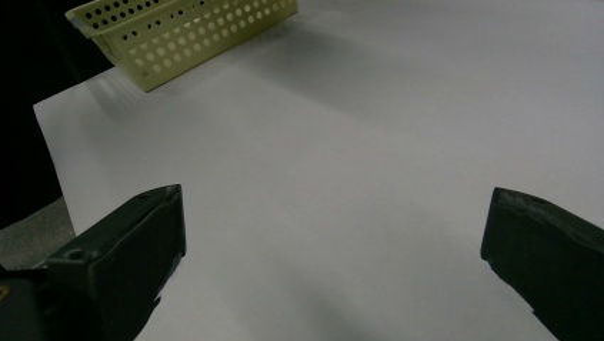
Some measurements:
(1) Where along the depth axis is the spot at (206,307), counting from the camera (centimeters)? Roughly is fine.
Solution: That's 18 cm.
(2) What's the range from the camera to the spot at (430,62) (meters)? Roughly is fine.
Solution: 0.29 m.
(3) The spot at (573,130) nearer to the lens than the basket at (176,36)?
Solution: yes
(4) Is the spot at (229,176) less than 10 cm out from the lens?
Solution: no
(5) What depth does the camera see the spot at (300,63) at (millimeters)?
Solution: Around 350 mm.
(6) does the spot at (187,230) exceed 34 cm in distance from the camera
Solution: no
